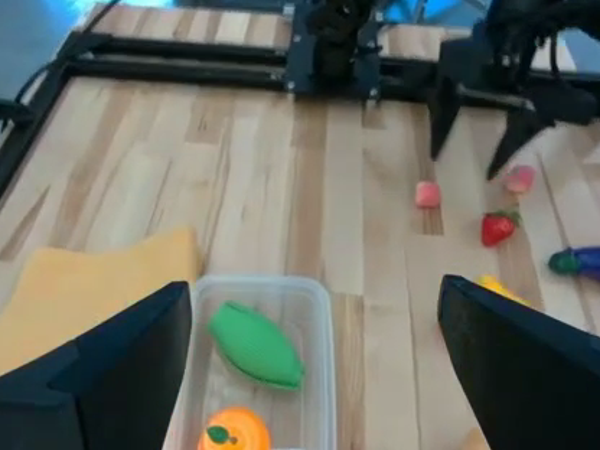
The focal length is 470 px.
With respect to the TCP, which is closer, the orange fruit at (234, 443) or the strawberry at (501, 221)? The orange fruit.
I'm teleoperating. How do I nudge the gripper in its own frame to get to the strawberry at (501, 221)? Right by 226 mm, down by 110 mm and forward by 353 mm.
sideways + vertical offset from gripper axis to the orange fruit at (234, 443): Left by 36 mm and down by 208 mm.
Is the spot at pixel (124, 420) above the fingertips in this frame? No.
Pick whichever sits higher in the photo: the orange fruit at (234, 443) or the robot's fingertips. The robot's fingertips.
